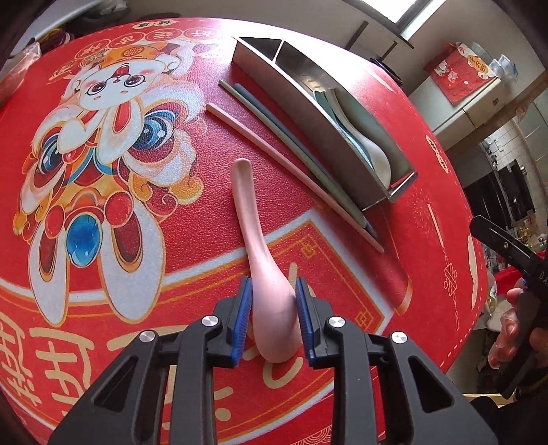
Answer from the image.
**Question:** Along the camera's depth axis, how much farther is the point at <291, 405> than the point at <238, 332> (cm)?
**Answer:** ~4.0 centimetres

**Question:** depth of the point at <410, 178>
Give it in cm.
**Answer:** ~19.0 centimetres

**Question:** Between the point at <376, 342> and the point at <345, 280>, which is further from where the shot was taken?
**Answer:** The point at <345, 280>

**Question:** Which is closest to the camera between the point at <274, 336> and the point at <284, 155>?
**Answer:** The point at <274, 336>

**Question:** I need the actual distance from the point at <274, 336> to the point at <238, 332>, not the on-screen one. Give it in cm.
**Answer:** ~4.6 centimetres

